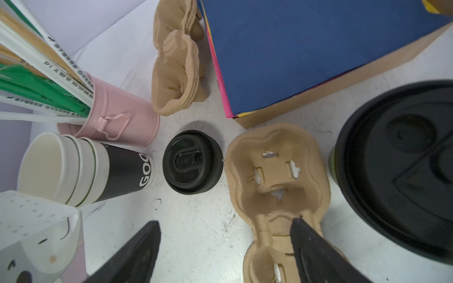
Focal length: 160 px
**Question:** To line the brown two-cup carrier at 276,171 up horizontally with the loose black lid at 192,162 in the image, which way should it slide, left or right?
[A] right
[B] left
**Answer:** B

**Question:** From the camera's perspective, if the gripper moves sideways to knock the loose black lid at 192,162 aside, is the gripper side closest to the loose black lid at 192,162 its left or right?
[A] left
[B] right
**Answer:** A

